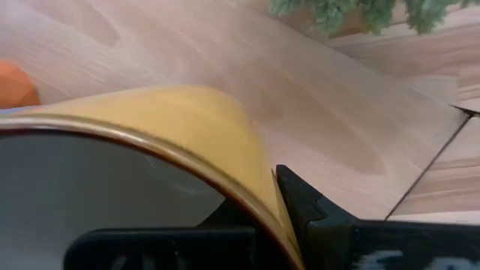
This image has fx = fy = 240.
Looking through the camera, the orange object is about twenty centimetres away.
